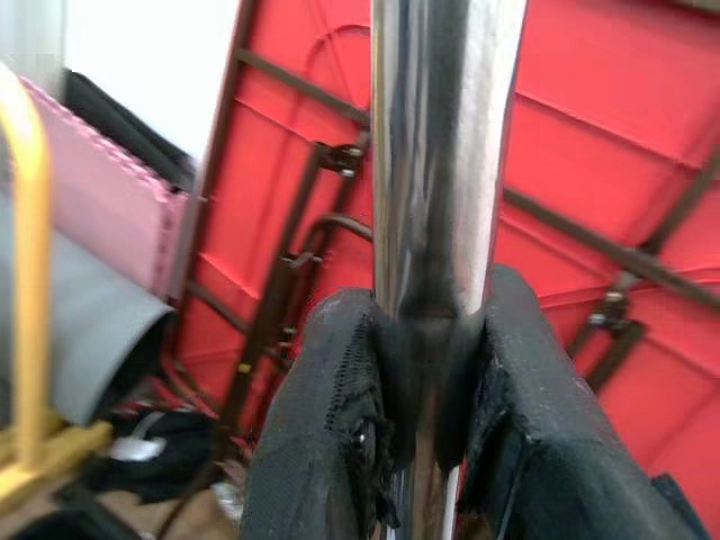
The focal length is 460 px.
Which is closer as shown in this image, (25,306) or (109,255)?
(25,306)

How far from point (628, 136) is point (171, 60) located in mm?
816

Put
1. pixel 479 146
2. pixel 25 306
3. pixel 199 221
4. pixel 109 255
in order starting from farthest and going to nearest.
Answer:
1. pixel 109 255
2. pixel 199 221
3. pixel 25 306
4. pixel 479 146

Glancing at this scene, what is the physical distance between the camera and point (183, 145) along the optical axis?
3.002ft

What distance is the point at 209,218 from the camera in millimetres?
822

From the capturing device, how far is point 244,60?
698 mm

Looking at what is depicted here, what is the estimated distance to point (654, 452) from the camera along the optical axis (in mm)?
510

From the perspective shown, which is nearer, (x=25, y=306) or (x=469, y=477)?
(x=469, y=477)

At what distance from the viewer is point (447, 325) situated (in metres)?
0.069

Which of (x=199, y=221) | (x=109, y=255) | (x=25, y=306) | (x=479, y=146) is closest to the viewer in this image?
(x=479, y=146)

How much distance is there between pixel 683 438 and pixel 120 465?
95.5cm

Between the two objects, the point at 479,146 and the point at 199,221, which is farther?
the point at 199,221

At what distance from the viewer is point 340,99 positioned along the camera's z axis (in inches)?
24.39

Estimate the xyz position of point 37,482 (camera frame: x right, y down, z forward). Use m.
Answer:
(-0.611, 0.414, 0.874)

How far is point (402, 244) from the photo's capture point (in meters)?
0.065

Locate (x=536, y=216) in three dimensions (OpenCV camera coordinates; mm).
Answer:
(198, -54, 514)

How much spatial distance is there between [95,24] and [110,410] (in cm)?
82.5

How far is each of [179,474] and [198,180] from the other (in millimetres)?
590

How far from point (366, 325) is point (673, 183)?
484mm

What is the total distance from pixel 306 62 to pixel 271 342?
0.425m

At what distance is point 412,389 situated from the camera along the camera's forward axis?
7.5cm

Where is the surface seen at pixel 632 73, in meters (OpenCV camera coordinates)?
(0.263, -0.184, 0.441)

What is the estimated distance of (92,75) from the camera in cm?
104.7
